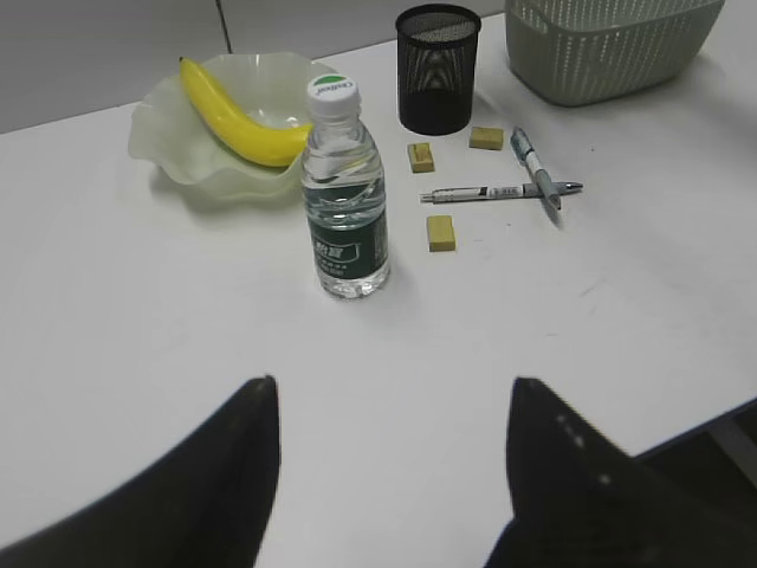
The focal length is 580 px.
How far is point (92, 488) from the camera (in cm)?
36.1
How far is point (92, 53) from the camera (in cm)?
61.4
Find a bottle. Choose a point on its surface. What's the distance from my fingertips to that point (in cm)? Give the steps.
Where the fingertips would meet: at (392, 434), depth ≈ 12.0 cm
Bottle: at (342, 201), depth ≈ 37.9 cm
Forward = object depth - fingertip depth = 37.9 - 12.0 = 25.9 cm
Right of the fingertips ≈ -2.7 cm
Down from the fingertips ≈ -7.5 cm
Total distance = sqrt(forward^2 + right^2 + down^2) = sqrt(25.9^2 + (-2.7)^2 + (-7.5)^2) = 27.1 cm
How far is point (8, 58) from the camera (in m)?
0.585
